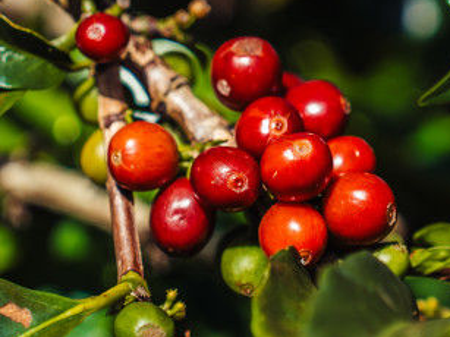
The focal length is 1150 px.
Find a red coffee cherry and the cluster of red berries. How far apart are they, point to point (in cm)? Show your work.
Red coffee cherry: at (359, 208), depth ≈ 24.5 cm
Cluster of red berries: at (261, 163), depth ≈ 24.8 cm
Difference in the image plane ≈ 2.3 cm
Depth difference = 24.8 − 24.5 = 0.3 cm
Straight-line distance = √(difference in the image plane² + depth difference²) = √(2.3² + 0.3²) = 2.3 cm
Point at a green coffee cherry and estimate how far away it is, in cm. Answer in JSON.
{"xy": [144, 330], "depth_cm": 23.7}
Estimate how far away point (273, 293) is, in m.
0.217
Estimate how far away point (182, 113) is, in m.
0.273
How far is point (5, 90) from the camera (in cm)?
26.7
